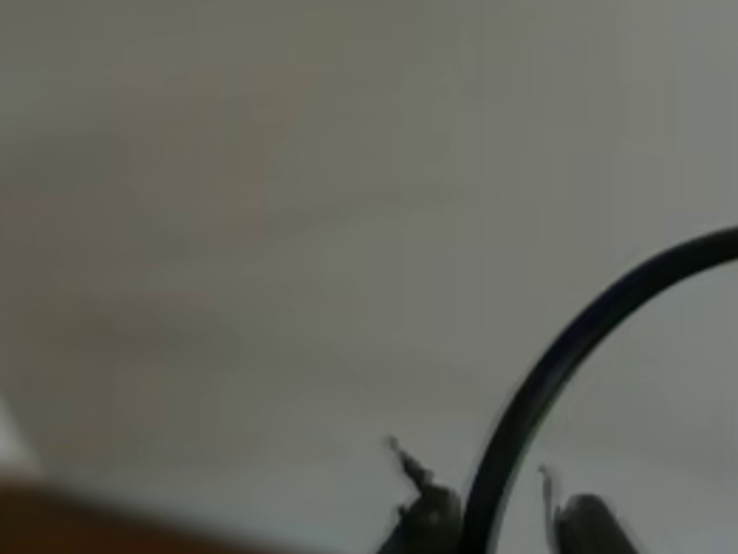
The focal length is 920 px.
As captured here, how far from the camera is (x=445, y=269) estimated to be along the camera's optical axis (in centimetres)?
27.9

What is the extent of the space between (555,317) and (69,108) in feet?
0.531

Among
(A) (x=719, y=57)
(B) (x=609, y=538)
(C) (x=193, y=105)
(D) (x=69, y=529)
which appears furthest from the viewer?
(D) (x=69, y=529)

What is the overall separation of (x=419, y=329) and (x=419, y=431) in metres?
0.053

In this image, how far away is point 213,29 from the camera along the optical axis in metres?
0.254

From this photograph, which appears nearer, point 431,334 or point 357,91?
point 357,91

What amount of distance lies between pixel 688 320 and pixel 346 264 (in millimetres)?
107

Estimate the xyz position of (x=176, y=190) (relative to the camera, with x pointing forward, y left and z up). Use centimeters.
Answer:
(30.4, 5.9, 2.8)

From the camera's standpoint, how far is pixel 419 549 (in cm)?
8.0

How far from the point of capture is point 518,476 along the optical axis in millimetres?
332

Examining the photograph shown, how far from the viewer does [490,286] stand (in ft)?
0.905

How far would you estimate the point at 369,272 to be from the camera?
0.293 m

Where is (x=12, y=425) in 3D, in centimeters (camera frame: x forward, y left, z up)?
(45.6, 15.8, -6.6)

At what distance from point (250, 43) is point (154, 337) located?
0.148 meters

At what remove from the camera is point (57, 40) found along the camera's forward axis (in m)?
0.281

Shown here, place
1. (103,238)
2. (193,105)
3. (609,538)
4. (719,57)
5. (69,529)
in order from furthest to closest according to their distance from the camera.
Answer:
(69,529)
(103,238)
(193,105)
(719,57)
(609,538)

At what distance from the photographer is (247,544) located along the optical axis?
17.54 inches

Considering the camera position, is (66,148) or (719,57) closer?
(719,57)

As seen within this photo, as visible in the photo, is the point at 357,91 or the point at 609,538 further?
the point at 357,91

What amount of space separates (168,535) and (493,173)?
286 millimetres

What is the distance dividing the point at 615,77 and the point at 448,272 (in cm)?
8.8

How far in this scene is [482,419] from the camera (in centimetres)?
31.9

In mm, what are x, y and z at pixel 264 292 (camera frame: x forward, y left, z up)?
(320, 33, -5)
